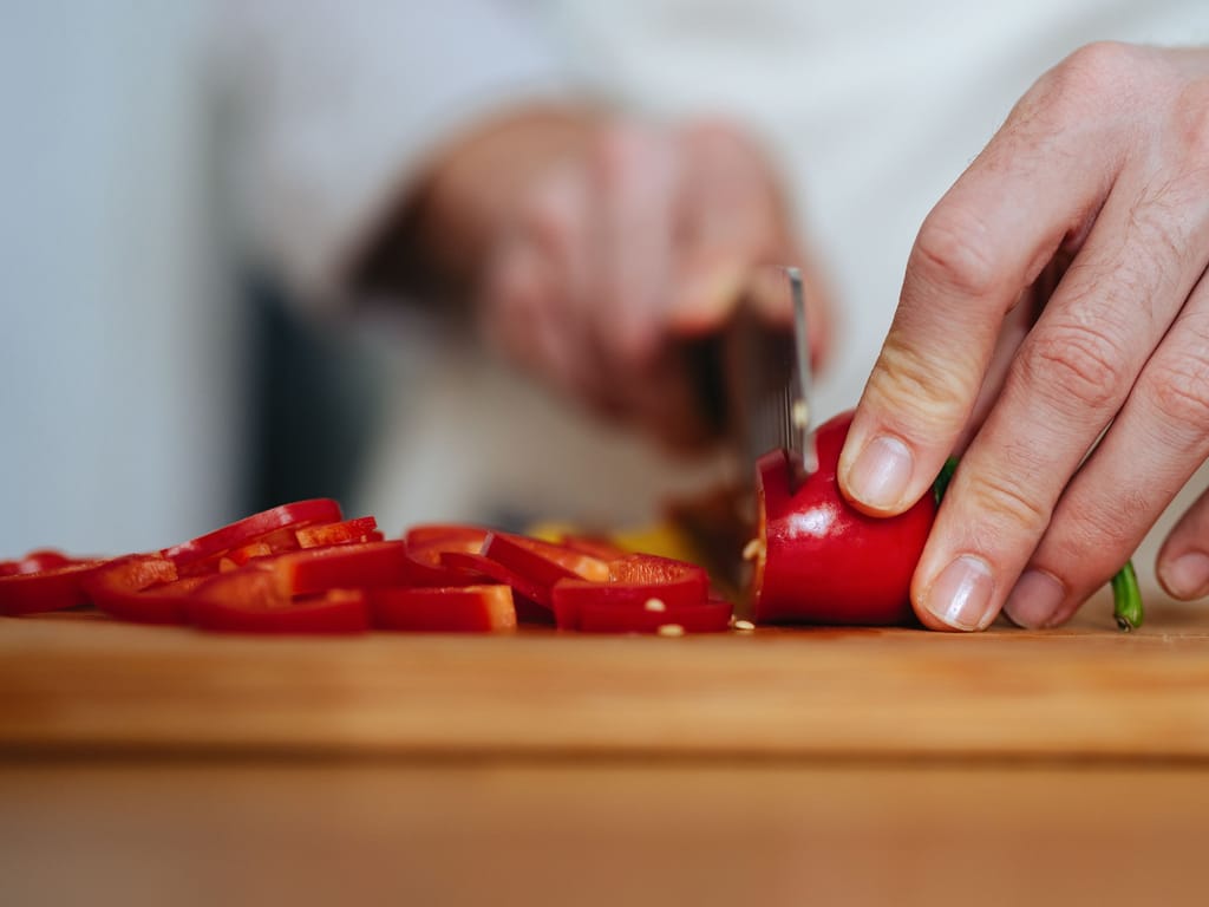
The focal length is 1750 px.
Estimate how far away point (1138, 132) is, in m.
0.333
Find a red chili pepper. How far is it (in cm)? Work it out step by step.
Location: (831, 546)
Edges: (766, 454), (887, 624)
Size in the image = √((887 − 766)² + (624 − 454)²) = 209 px
Actual size ≈ 4.1 cm
Depth = focal length × actual size / size in the image = 1750 × 4.1 / 209 = 34.3 cm
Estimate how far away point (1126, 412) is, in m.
0.341
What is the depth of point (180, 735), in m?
0.291
